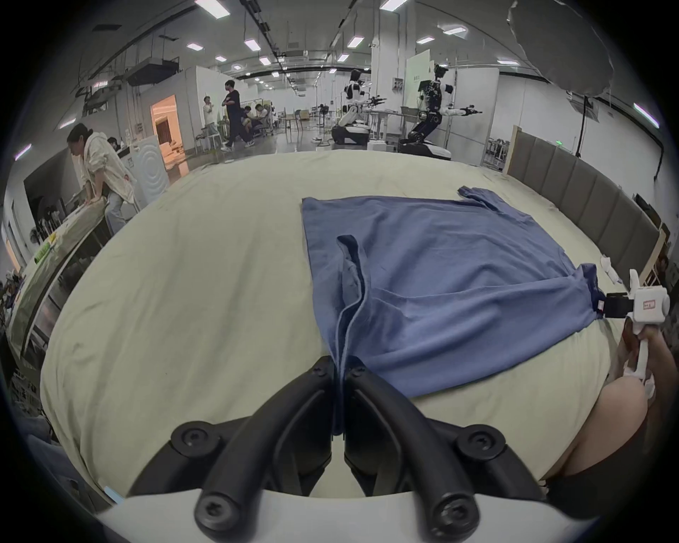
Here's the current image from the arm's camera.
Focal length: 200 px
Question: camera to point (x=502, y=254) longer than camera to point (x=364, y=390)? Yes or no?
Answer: Yes.

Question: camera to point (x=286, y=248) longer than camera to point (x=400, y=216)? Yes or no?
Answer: No.

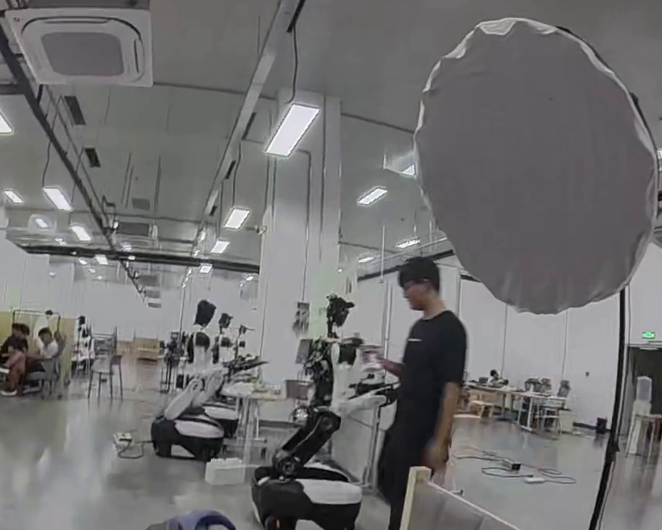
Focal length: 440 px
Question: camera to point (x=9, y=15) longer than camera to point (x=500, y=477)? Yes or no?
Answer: No.

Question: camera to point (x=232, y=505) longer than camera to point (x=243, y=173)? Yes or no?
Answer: No.

